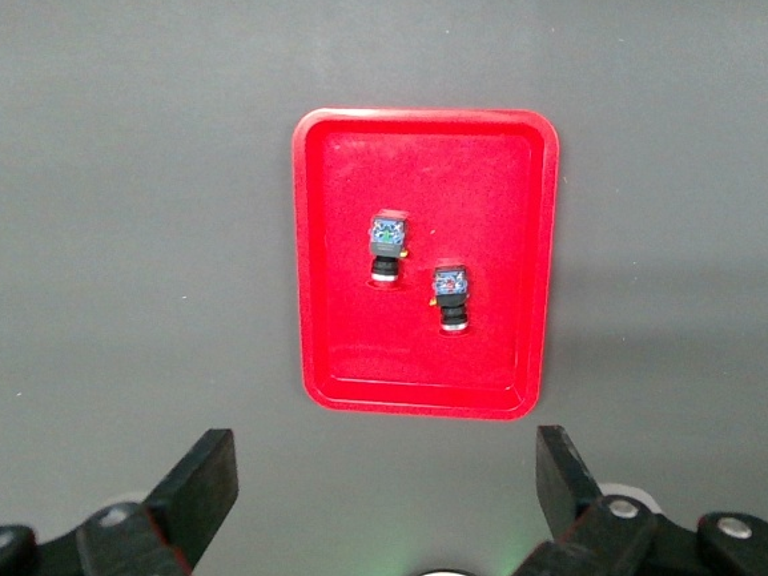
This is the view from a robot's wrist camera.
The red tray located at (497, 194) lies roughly 41 cm from the fingertips.
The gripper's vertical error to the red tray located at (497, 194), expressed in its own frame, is 10 cm up.
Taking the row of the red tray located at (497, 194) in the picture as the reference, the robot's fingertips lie below it.
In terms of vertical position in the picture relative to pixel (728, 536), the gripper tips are further up.
